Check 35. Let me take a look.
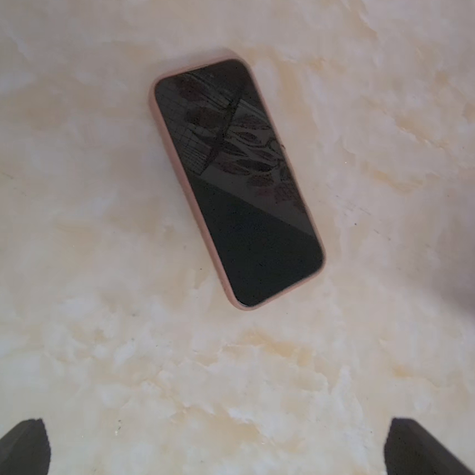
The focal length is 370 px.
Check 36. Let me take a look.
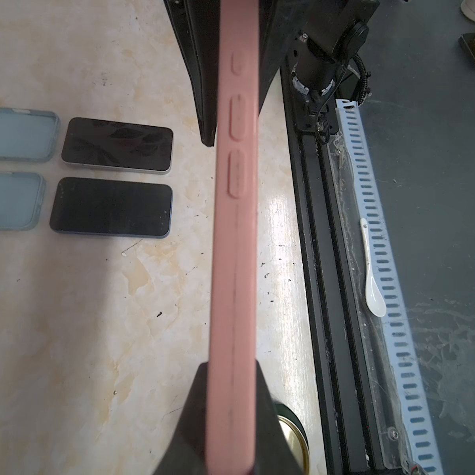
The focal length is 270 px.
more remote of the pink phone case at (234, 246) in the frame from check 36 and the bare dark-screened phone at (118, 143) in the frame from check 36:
The bare dark-screened phone.
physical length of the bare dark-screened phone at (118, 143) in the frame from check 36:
0.148 metres.
